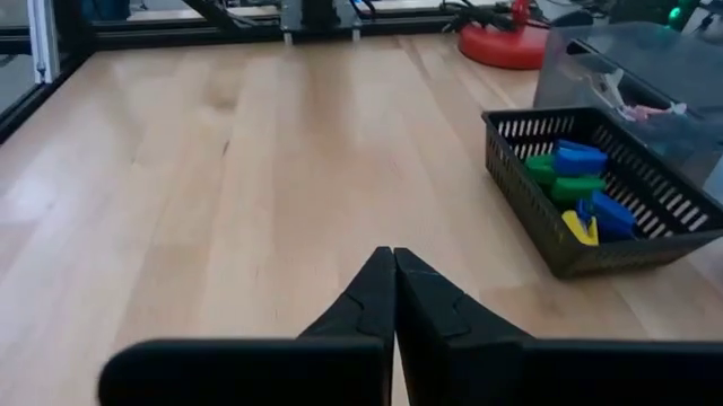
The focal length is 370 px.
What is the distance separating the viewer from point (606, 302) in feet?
0.80

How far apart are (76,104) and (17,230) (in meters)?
0.22

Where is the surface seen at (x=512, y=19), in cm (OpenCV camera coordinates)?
(22.4, -26.8, 53.5)

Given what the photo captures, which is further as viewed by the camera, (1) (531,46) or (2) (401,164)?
(1) (531,46)

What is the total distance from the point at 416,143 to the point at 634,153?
0.18m

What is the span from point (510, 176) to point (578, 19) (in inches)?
17.45

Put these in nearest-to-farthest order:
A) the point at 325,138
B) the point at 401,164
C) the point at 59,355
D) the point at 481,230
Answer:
the point at 59,355
the point at 481,230
the point at 401,164
the point at 325,138

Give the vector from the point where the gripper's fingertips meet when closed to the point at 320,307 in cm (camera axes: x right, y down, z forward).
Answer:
(-3.7, 5.1, 13.3)

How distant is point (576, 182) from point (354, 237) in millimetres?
192

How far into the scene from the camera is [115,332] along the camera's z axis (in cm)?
22.9

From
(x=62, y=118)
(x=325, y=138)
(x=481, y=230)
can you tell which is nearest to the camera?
(x=481, y=230)

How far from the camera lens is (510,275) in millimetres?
262

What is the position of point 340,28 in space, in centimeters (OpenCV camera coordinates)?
(-3.1, -27.3, 57.5)

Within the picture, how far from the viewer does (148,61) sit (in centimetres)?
52.9

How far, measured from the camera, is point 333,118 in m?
0.41

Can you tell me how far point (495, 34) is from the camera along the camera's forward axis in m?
0.53

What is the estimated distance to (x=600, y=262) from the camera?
233 millimetres

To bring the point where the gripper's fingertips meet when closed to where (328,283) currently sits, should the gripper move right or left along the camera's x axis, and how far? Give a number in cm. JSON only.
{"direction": "left", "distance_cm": 3.3}

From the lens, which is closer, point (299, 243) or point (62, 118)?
point (299, 243)

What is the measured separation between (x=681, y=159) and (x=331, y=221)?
27.7 centimetres

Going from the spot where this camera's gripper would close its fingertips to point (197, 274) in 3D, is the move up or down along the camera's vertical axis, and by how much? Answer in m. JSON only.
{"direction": "down", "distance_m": 0.034}

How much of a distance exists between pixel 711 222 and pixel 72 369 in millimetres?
408

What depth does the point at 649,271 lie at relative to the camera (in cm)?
26.4

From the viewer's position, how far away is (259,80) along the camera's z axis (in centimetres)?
48.4

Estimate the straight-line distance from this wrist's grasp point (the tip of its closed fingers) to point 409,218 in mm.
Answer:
196

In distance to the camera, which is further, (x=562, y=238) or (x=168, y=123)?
(x=168, y=123)

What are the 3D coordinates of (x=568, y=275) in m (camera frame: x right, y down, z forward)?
(0.144, 0.051, 0.251)
